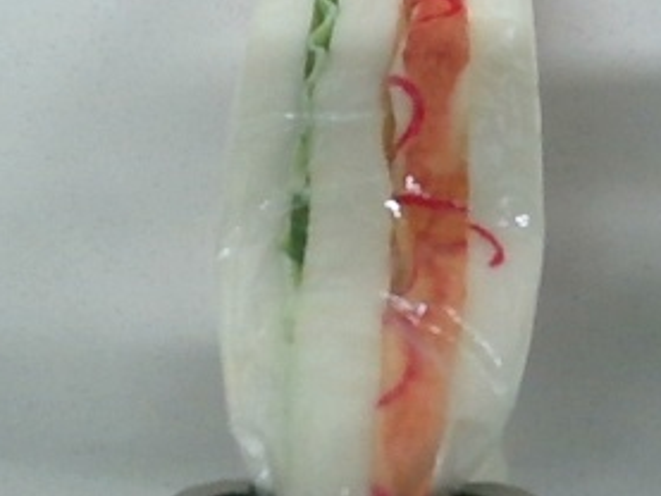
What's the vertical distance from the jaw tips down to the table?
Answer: 8.1 cm
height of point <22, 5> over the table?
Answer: 0.0 cm
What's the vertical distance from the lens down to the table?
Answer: 22.9 cm
